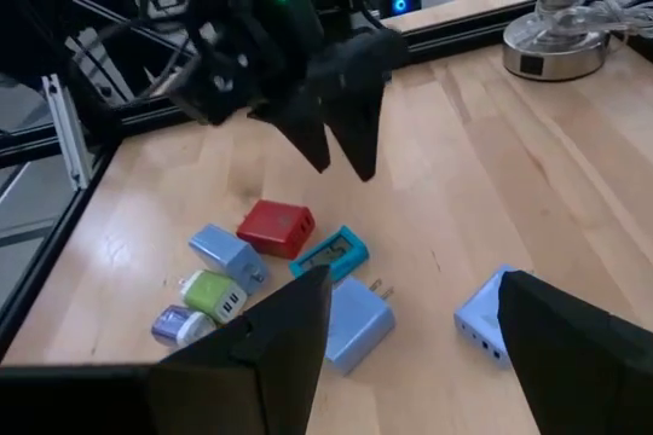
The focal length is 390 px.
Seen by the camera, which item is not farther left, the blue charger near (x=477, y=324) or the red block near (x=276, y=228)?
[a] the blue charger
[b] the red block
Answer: a
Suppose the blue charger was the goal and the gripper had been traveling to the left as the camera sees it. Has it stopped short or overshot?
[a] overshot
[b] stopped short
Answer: a
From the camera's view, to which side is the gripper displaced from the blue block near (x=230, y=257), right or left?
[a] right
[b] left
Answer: a
